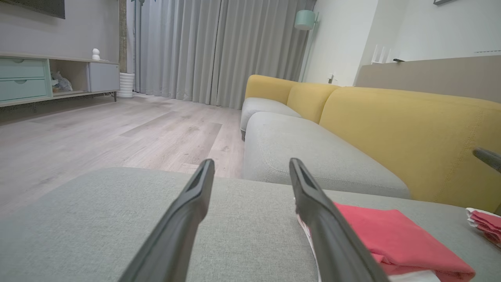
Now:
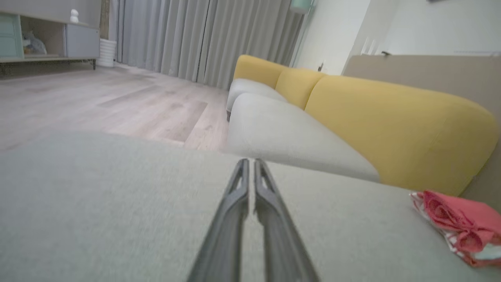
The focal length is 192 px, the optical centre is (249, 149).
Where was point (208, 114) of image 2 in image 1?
[223, 135]
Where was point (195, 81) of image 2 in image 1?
[209, 104]
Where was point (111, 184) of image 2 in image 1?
[143, 226]
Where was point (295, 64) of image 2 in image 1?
[304, 79]
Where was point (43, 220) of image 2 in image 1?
[82, 271]
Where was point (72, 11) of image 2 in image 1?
[94, 50]
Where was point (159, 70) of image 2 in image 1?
[174, 96]
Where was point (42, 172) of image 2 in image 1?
[77, 217]
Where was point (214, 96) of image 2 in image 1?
[227, 117]
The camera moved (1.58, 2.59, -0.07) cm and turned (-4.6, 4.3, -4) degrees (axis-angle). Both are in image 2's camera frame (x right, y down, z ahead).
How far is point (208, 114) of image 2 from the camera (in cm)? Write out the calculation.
In image 1: (223, 135)
Lens distortion: small
Without the rotation = (223, 135) rotated by (4.6, -4.3, 4) degrees = (209, 117)
Parallax in y = 117 - 114 = 3 px, too small to triangulate
Depth by eye ≈ 190.1 cm
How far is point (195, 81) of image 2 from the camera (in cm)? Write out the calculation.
In image 1: (209, 104)
Lens distortion: small
Without the rotation = (209, 104) rotated by (4.6, -4.3, 4) degrees = (197, 83)
Parallax in x = 197 - 195 = 2 px, too small to triangulate
Depth by eye ≈ 343.1 cm
